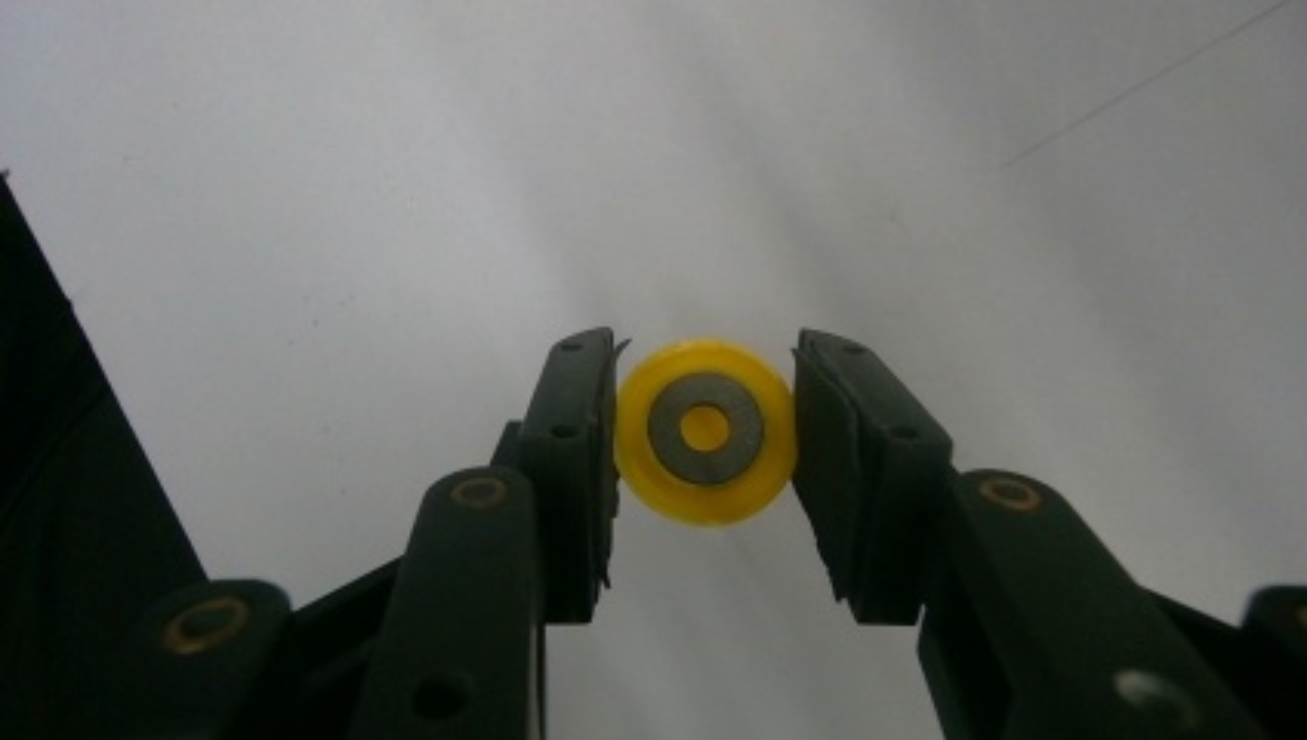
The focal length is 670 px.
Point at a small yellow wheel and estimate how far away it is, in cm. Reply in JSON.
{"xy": [704, 454], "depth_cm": 8.7}
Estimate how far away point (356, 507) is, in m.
0.157
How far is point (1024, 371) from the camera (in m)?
0.156
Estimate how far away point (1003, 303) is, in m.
0.157
